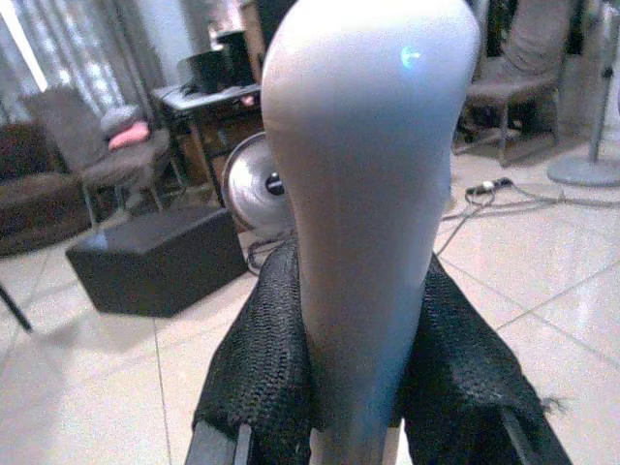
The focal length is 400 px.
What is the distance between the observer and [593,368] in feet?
3.067

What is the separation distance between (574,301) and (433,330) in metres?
1.284

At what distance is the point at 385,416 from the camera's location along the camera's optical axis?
0.069m

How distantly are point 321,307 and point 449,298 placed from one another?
2.4 cm

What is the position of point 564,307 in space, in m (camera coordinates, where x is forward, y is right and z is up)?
(1.098, 0.699, -0.206)

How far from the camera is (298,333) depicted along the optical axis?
6.1cm

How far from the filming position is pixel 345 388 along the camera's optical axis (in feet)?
0.210

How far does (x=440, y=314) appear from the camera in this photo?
0.212ft

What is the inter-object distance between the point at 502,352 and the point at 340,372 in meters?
0.025

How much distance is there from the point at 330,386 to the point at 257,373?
0.62 inches

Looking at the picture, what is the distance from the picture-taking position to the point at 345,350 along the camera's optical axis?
6.0 cm

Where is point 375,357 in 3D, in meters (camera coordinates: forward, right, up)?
(0.060, 0.009, -0.019)

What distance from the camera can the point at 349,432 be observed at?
0.070 meters

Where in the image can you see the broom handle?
(373, 195)

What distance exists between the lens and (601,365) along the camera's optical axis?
3.080ft
